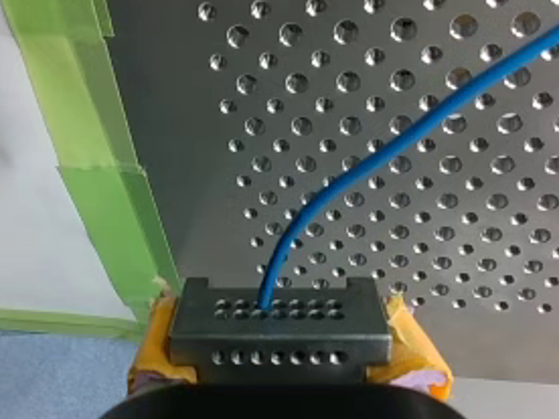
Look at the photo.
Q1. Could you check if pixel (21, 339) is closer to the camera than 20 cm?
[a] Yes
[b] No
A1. b

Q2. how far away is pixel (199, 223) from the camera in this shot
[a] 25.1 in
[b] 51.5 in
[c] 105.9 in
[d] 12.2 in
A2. d

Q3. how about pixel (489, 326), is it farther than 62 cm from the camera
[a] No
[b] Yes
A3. a

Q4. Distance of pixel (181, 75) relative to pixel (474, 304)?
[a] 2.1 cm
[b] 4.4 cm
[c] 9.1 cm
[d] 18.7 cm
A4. d

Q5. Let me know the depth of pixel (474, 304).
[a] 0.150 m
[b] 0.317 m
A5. b

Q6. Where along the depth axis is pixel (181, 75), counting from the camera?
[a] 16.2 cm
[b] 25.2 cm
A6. b

